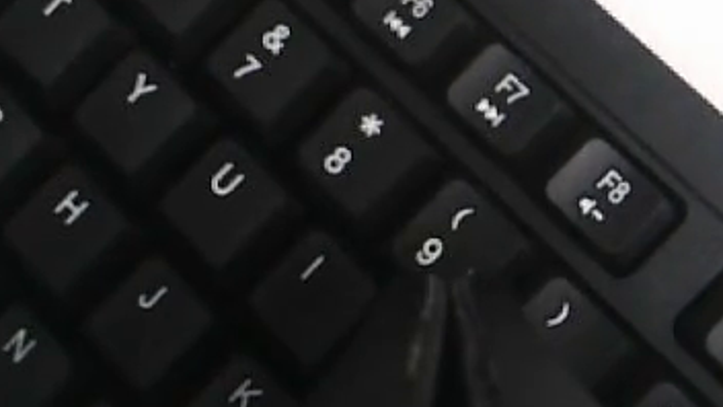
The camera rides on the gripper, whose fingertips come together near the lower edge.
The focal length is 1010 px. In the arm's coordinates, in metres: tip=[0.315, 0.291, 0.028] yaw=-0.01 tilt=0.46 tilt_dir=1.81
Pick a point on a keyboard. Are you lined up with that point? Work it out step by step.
Keyboard: at (163, 60)
Going straight down, the gripper lands at: (459, 373)
Error right in the picture ≈ -0.045 m
Error up in the picture ≈ 0.045 m
Picture right, in the arm's axes = (cos(yaw), sin(yaw)) = (cos(-0.01), sin(-0.01)) = (1.000, -0.010)
Picture up, in the arm's axes = (-sin(yaw), cos(yaw)) = (0.010, 1.000)
Move = error right × picture right + error up × picture up = -0.045 × (1.000, -0.010) + 0.045 × (0.010, 1.000) = (-0.045, 0.045) m
Goal = tip + move = (0.315, 0.291) + (-0.045, 0.045) = (0.270, 0.336) m
Length of the move = √((-0.045)² + 0.045²) = 0.064 m
Lined up (within 0.02 m)? 0.064 ≥ 0.02, so no
